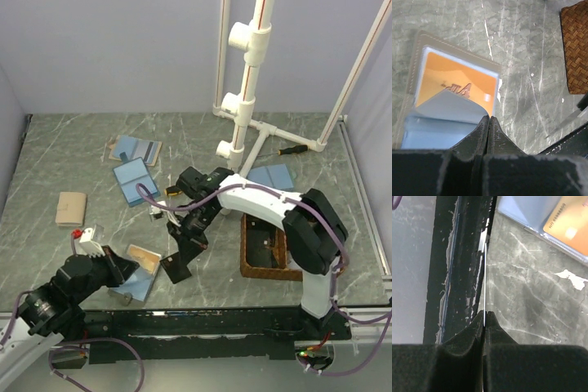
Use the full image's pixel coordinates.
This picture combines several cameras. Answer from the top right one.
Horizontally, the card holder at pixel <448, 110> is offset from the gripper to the left.
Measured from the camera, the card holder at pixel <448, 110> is 194 millimetres away.
